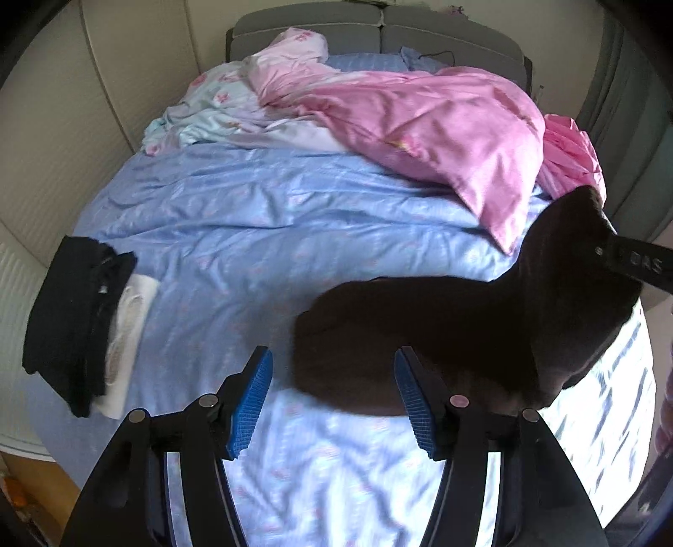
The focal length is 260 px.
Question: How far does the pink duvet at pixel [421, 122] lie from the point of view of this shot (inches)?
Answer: 14.1 in

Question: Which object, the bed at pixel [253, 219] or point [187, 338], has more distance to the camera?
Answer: the bed at pixel [253, 219]

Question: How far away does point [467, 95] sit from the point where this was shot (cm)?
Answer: 36.3 cm

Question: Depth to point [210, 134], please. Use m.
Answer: 0.537 m

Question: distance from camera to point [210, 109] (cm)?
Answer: 58.7 cm

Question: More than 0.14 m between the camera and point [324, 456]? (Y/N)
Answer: Y

